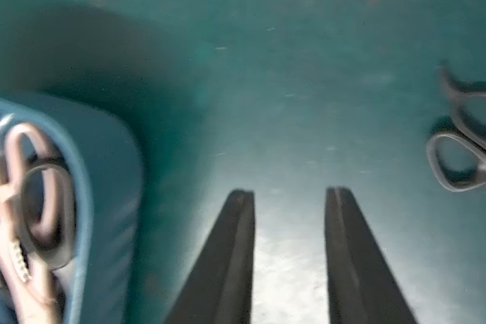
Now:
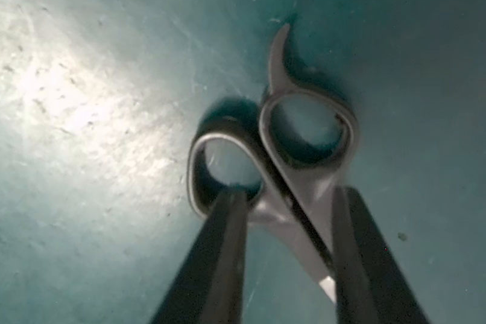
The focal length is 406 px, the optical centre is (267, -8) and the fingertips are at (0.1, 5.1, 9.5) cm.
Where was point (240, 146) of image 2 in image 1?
[450, 137]
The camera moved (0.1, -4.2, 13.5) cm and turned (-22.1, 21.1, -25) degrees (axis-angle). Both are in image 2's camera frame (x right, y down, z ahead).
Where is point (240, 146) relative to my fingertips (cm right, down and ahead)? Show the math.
Same point in image 1: (450, 137)
Lens distortion: small
With the camera's turn undone = (450, 137) rotated by (22.1, -21.1, 25) degrees = (250, -2)
Disparity in y = -2 - 146 = -148 px
Pixels from centre = -2 - (-8) = 6 px
Depth = (focal length * move down - pixels from centre * move ahead) / disparity = (406 * (-4.2) - 6 * 13.5) / (-148) = (-1705.2 - 81) / (-148) = -1786.2 / (-148) = 12.1 cm
Right of the camera: about -0.8 cm
Down from the camera: about 4.3 cm
Offset = (right, down, depth) - fingertips = (-0.8, 4.3, 12.1) - (0.1, 5.1, 9.5) = (-0.9, -0.8, 2.6) cm
Between the fingers? no
